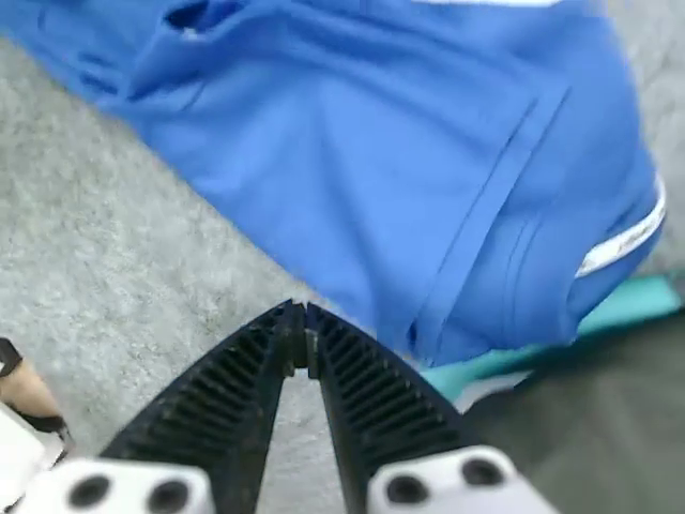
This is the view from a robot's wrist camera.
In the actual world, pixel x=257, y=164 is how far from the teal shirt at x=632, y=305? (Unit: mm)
147 mm.
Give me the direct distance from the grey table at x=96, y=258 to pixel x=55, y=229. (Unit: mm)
19 mm.
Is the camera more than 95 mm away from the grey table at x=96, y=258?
Yes.
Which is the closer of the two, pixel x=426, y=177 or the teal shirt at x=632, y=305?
Pixel x=426, y=177.
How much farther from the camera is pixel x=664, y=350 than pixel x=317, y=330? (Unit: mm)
36 mm.
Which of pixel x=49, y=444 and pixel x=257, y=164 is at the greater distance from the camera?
Pixel x=49, y=444.
